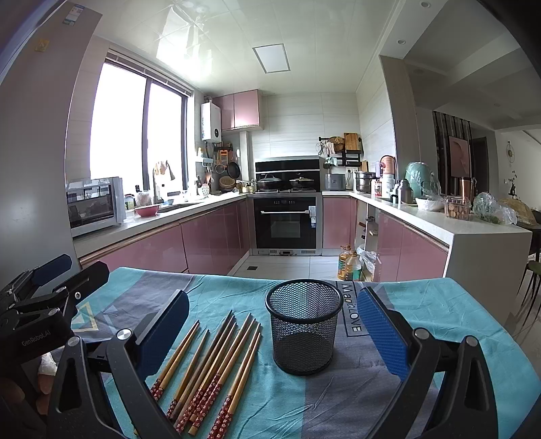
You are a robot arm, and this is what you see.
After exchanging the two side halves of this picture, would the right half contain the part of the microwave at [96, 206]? yes
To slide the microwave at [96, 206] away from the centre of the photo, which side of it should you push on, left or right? right
